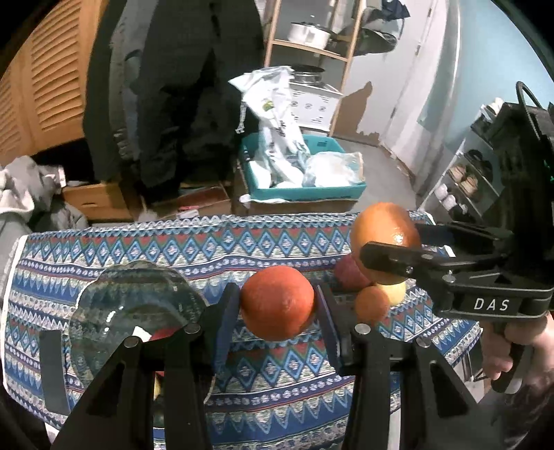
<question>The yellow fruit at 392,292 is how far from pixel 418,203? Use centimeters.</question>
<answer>131.8 centimetres</answer>
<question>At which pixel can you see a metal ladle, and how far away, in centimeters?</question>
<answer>I don't see any metal ladle in this image.</answer>
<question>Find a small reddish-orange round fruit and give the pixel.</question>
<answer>277,303</answer>
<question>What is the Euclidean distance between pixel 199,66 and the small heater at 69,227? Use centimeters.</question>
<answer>This image doesn't seem to have a small heater in it.</answer>
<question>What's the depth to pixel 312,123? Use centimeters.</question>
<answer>70.2 centimetres</answer>
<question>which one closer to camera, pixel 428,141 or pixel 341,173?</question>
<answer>pixel 341,173</answer>
